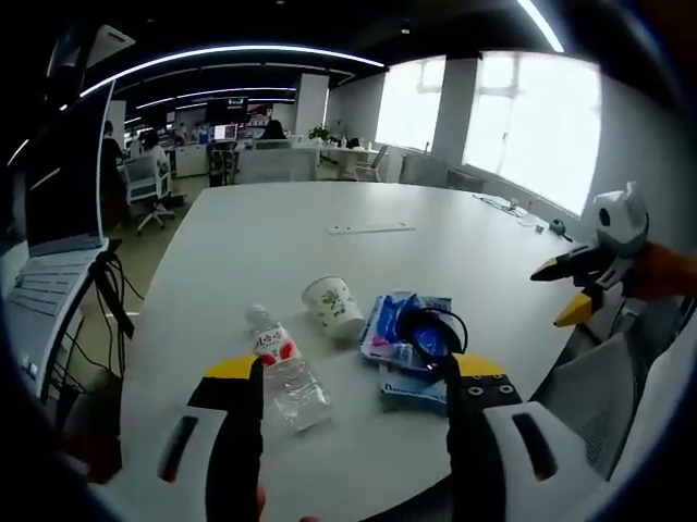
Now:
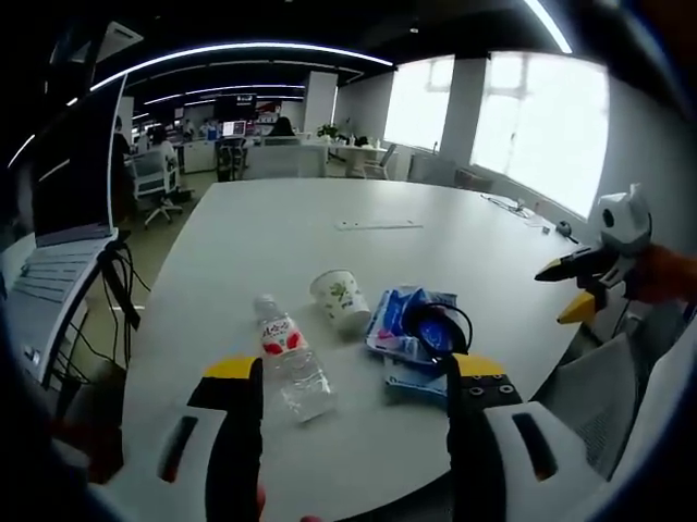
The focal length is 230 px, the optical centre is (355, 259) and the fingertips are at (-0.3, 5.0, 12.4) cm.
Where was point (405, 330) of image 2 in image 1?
[399, 336]
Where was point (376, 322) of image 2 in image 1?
[369, 329]
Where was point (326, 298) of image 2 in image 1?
[318, 306]
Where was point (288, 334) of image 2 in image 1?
[281, 344]
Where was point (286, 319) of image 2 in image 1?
[279, 328]
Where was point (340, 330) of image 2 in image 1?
[333, 338]
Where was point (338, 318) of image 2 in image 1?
[331, 326]
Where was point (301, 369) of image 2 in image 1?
[294, 379]
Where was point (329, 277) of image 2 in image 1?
[320, 285]
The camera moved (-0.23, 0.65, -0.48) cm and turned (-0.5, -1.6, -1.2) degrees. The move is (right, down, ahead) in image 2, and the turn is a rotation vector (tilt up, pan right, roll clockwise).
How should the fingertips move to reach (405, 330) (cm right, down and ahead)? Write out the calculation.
Match in image 1: (399, 336)
Lens distortion: small
Without the rotation = (399, 336) rotated by (0.5, 1.6, 1.2) degrees = (404, 335)
Parallax in y = 335 − 330 = 5 px, too small to triangulate
Depth ≈ 29.7 cm
Right of the camera ≈ 6.8 cm
Down from the camera ≈ 9.7 cm
From the fingertips = (right, down, depth) − fingertips = (6.8, 9.7, 29.7) − (-0.3, 5.0, 12.4) = (7.1, 4.7, 17.3) cm
If I closed now, would that point be between the fingertips? no
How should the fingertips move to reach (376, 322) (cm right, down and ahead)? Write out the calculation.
Match in image 1: (369, 329)
Lens distortion: small
Without the rotation = (369, 329) rotated by (0.5, 1.6, 1.2) degrees = (374, 327)
Parallax in y = 327 − 322 = 5 px, too small to triangulate
Depth ≈ 32.1 cm
Right of the camera ≈ 3.0 cm
Down from the camera ≈ 9.1 cm
From the fingertips = (right, down, depth) − fingertips = (3.0, 9.1, 32.1) − (-0.3, 5.0, 12.4) = (3.3, 4.1, 19.7) cm
If I closed now, would that point be between the fingertips? no
